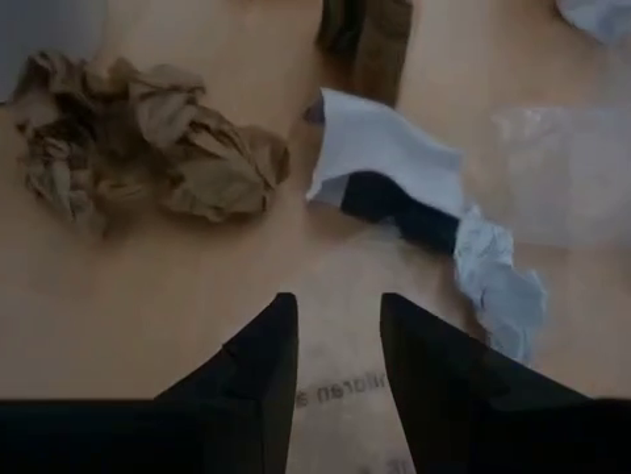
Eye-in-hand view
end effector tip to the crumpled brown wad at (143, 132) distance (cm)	8.7
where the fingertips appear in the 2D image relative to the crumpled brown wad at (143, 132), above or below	below
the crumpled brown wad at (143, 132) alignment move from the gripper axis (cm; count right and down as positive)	[-6.2, -4.1]
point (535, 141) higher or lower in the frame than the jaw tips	higher
